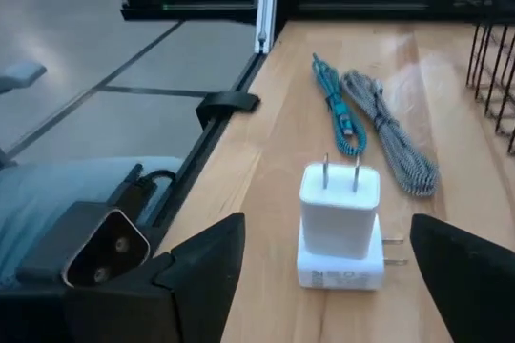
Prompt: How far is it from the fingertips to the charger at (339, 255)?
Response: I estimate 2in.

